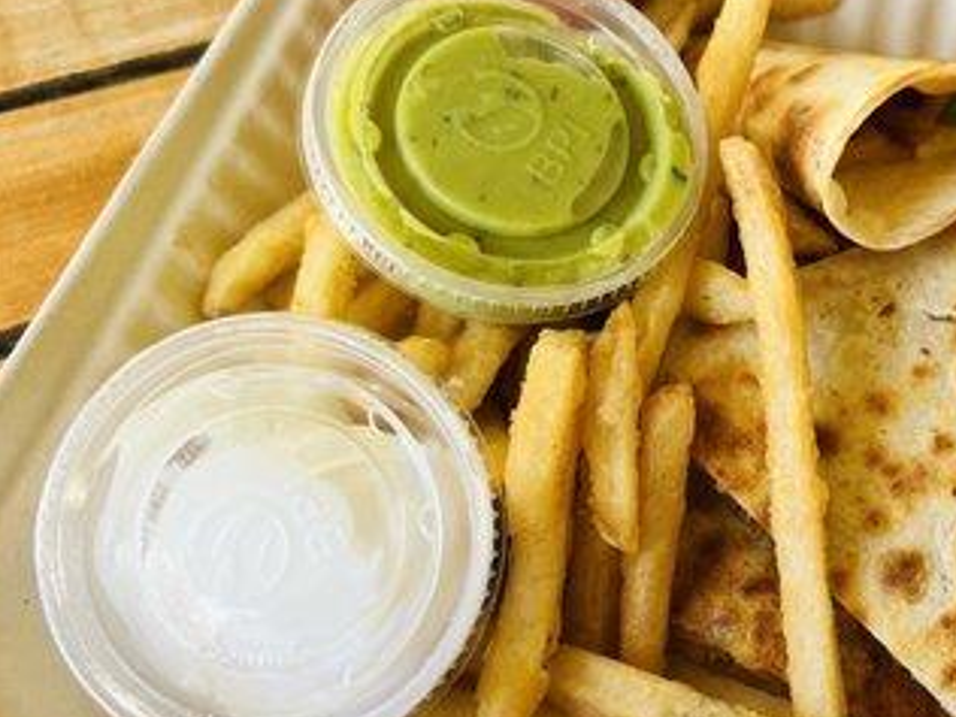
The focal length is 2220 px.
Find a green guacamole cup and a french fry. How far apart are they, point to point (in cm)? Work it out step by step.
Green guacamole cup: at (503, 137), depth ≈ 37.8 cm
French fry: at (788, 464), depth ≈ 35.2 cm
Difference across the image ≈ 7.3 cm
Depth difference = 37.8 - 35.2 = 2.6 cm
Straight-line distance = √(difference across the image² + depth difference²) = √(7.3² + 2.6²) = 7.7 cm
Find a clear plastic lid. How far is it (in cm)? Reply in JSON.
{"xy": [267, 540], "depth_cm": 33.8}
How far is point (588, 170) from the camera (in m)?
0.38
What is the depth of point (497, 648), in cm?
34.4
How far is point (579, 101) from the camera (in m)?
0.39
